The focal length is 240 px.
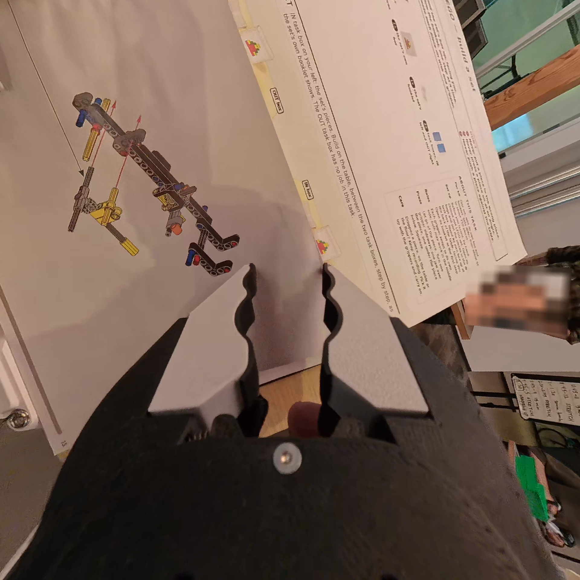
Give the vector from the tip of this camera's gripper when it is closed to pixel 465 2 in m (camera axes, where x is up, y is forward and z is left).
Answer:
(1.480, 1.115, -0.916)

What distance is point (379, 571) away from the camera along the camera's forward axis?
3.7cm

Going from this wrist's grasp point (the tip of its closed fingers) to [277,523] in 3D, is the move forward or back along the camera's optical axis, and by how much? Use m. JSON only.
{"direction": "back", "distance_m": 0.111}

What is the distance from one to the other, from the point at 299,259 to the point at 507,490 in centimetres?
12.9

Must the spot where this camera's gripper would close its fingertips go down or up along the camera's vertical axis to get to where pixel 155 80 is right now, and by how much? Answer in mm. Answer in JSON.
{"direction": "up", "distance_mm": 112}

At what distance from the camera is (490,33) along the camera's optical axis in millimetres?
3327

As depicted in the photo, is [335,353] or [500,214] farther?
[500,214]

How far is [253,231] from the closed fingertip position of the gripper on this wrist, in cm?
3.2

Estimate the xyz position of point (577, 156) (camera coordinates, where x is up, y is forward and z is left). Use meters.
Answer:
(1.455, 2.660, -3.142)

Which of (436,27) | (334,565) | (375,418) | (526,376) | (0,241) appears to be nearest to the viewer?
(334,565)

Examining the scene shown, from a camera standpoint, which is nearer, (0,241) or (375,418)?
(375,418)

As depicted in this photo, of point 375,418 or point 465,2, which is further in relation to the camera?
point 465,2

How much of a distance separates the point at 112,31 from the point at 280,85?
102 millimetres

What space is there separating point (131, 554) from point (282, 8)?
0.25 metres

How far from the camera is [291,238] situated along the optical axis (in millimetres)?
156

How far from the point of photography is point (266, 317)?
6.13 inches

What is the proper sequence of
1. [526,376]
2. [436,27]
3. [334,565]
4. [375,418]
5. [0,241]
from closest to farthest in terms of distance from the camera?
[334,565] < [375,418] < [0,241] < [436,27] < [526,376]

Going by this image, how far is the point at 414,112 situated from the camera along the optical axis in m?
0.19

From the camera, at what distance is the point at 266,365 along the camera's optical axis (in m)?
0.16

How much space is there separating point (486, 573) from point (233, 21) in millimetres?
243

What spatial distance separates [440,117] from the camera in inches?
8.15

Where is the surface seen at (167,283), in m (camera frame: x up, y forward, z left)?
(0.004, 0.152, 0.077)

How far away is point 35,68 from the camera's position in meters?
0.14

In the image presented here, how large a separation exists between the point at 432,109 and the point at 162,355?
265mm

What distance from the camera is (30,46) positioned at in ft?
0.46

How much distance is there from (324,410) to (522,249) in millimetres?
275

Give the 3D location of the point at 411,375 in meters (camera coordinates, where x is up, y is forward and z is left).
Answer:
(-0.025, 0.071, -0.036)
